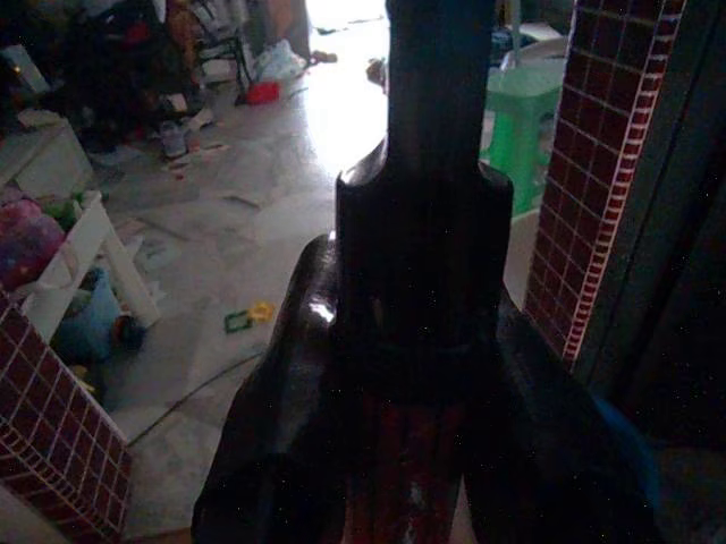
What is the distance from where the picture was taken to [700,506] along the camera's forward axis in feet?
2.712

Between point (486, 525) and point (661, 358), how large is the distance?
88.4 cm

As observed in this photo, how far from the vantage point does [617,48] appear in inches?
22.05

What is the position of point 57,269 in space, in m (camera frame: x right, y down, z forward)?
(-0.599, -0.006, 0.884)

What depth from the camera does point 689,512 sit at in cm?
81.9

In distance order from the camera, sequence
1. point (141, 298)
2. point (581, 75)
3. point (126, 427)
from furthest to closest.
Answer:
point (141, 298) > point (126, 427) > point (581, 75)

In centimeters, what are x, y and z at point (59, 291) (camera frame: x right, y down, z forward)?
(-59.1, 3.7, 87.8)

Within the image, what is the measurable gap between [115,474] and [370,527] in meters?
0.985

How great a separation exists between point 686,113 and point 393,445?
0.648 m

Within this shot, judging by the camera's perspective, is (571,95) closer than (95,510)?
Yes

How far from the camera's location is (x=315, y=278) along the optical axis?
0.254 feet

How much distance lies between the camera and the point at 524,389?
5.9 centimetres

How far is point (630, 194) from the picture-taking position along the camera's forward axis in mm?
615

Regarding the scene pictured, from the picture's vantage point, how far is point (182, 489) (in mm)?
920

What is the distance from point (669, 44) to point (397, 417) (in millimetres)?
603

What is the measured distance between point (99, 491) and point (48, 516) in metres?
0.078

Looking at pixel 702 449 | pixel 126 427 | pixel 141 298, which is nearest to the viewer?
pixel 702 449

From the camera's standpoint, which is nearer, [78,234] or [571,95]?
[571,95]

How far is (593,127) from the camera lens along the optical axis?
2.064ft

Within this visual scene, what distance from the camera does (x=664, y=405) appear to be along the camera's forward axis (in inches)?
33.55

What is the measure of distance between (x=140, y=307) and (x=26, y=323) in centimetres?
53.0

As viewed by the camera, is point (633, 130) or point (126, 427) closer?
point (633, 130)

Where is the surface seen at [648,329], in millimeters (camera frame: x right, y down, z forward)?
(467, 95, 773)
